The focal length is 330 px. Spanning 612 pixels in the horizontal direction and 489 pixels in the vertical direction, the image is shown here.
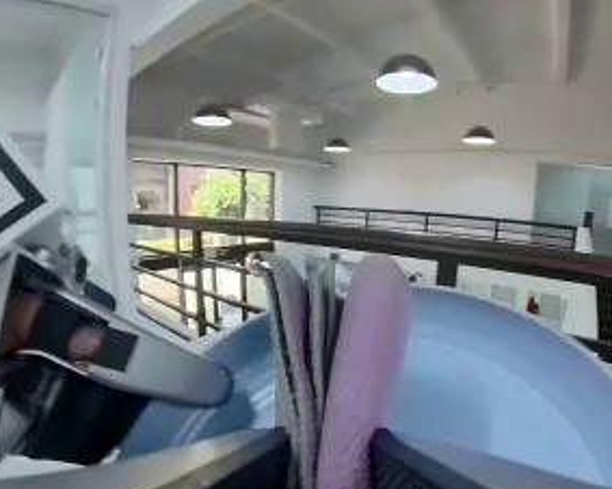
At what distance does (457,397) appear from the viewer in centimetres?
14.5

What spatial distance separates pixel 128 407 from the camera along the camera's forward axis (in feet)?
0.552

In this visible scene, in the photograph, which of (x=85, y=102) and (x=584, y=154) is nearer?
(x=85, y=102)

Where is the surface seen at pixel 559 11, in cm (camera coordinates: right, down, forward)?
(300.5, -295.9, 290.4)

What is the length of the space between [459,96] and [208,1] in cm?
537.1

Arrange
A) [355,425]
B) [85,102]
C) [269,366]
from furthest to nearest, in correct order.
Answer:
[85,102]
[269,366]
[355,425]

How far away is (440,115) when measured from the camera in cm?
576.5

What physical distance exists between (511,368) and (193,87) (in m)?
6.189

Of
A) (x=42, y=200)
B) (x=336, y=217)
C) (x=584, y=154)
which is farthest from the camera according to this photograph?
(x=336, y=217)

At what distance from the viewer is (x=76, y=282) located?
0.616 feet

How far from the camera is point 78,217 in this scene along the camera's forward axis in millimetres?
2375

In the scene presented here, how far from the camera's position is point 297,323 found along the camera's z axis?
110 mm

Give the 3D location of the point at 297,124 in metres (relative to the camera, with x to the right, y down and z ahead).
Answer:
(-0.181, -2.255, 6.011)

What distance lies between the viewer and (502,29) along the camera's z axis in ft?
12.060

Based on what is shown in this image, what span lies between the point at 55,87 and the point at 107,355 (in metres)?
2.957

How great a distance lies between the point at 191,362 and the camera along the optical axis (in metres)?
0.160

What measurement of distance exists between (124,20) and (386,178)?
17.961 feet

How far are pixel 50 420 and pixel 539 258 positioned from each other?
3.202 feet

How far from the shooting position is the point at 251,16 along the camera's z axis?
3.808 meters

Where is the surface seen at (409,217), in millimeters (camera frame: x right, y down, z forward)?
(2122, -576, 6500)

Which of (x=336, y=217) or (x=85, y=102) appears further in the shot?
(x=336, y=217)

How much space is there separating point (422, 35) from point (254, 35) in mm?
2373
